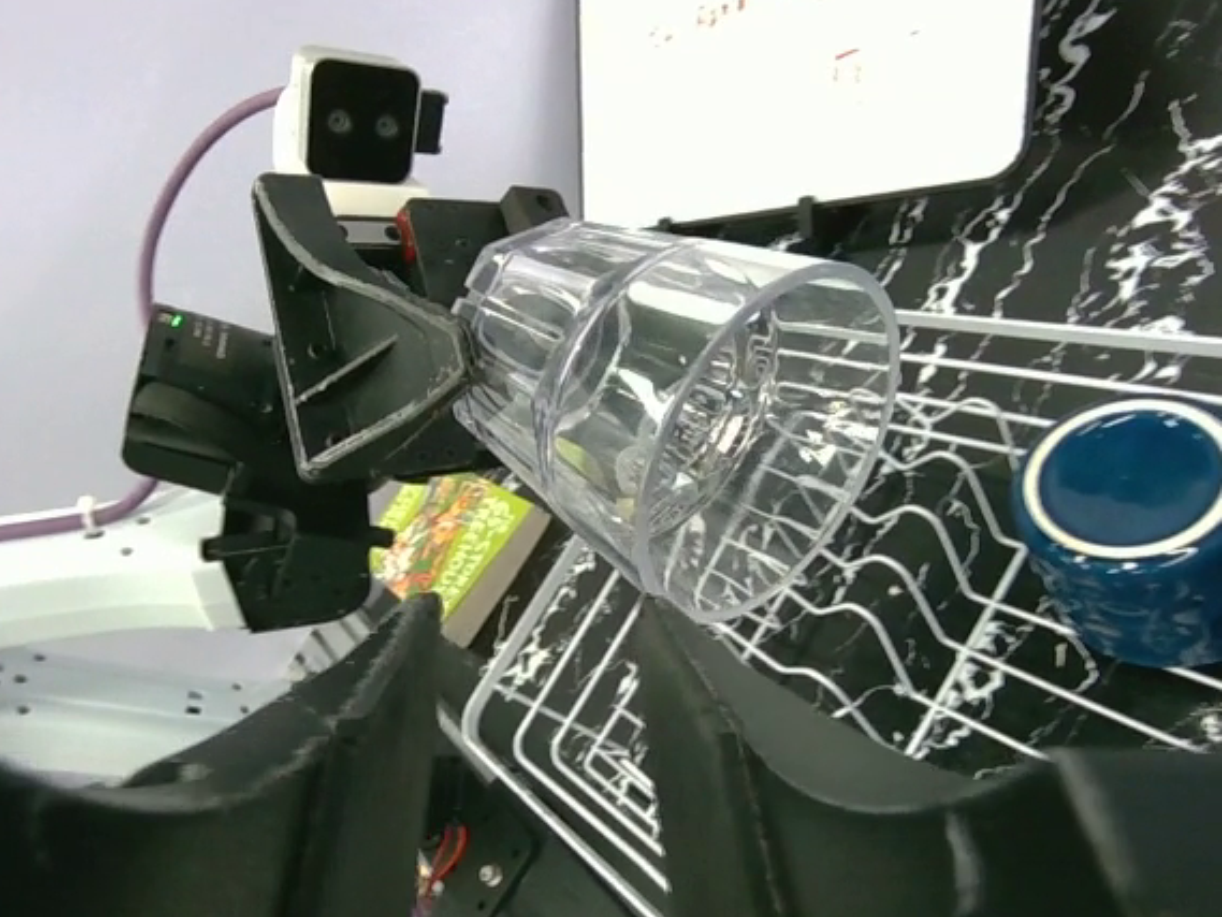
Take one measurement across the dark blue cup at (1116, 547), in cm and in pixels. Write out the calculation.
Real size ~ 10.9 cm
Edge pixels: (1116, 402), (1116, 656)
Apparent size = 656 - 402 = 254 px
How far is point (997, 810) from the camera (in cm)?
3.7
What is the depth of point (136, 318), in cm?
68.5
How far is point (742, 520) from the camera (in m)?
0.205
